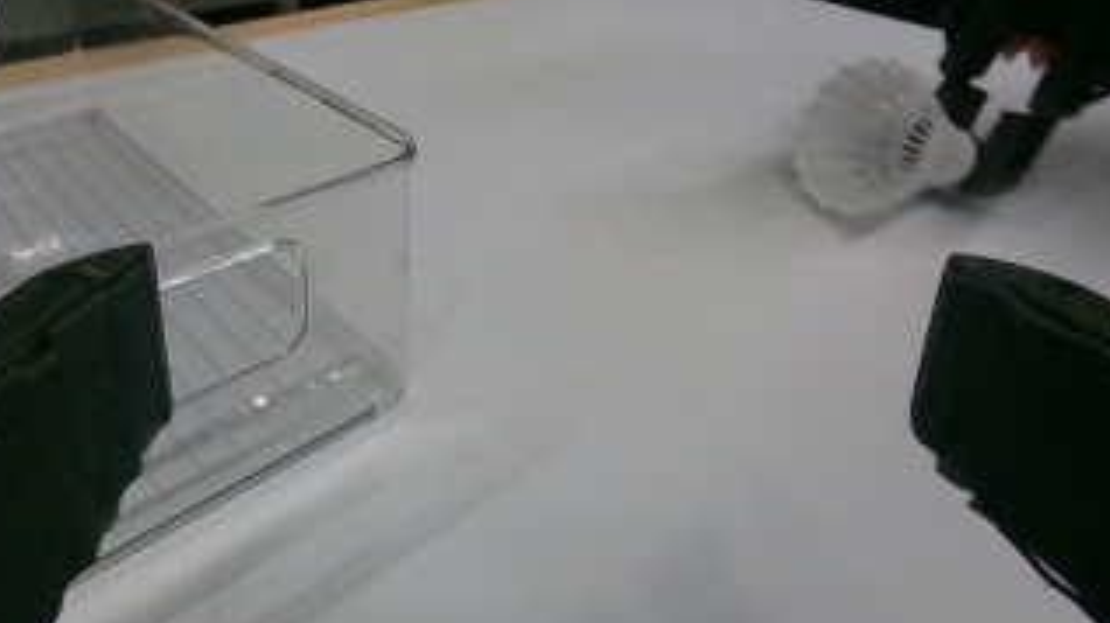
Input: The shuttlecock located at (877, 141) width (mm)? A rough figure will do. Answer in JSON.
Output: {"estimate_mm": 66}
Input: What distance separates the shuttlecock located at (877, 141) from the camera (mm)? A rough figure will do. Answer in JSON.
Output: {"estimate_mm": 330}
